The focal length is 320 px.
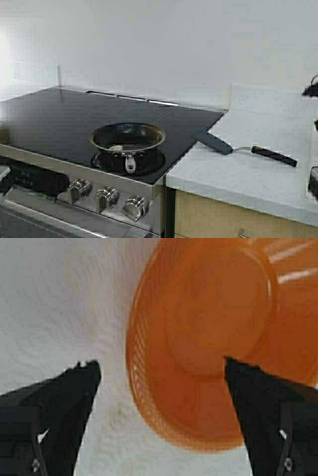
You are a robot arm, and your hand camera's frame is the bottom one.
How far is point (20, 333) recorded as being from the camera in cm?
16.6

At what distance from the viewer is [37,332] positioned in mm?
170
